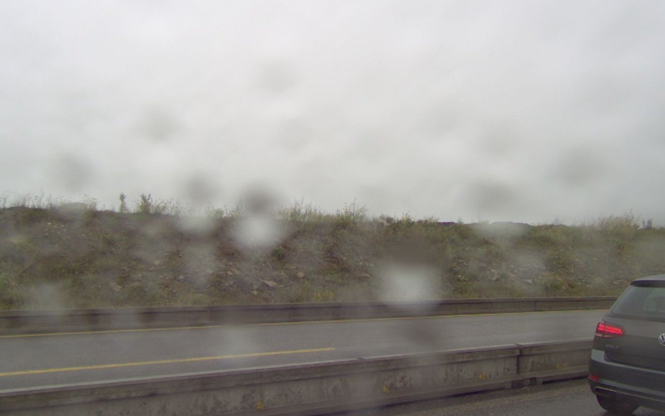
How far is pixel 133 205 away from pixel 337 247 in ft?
30.9

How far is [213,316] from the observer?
1272 cm

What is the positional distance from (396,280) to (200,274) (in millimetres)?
9603

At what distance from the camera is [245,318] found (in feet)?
43.1

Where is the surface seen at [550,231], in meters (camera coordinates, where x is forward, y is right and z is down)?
(38.29, 14.20, 1.58)

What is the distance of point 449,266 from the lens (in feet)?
95.0

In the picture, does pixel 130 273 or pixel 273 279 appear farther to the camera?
pixel 273 279

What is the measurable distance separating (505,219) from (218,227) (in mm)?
22168

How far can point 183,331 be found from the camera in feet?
35.5

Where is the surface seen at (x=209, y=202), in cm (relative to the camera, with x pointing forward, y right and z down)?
(2485, -554, -24)

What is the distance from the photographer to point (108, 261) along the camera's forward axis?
62.1 feet

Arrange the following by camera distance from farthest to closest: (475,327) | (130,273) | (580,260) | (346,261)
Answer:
(580,260) → (346,261) → (130,273) → (475,327)

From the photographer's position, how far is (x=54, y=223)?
20.3m

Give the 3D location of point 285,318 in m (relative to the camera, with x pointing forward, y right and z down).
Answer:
(13.58, -1.17, 2.60)

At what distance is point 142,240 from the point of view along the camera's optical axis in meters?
21.1

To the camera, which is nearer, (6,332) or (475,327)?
(6,332)

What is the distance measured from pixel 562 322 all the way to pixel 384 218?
25.7 metres

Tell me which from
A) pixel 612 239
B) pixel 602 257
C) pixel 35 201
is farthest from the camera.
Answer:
pixel 612 239

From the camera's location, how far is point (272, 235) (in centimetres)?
2508

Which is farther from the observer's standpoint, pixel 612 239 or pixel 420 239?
pixel 612 239

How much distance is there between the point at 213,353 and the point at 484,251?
86.1 feet

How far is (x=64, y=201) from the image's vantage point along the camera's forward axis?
21765 mm

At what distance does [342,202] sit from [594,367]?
1001 inches
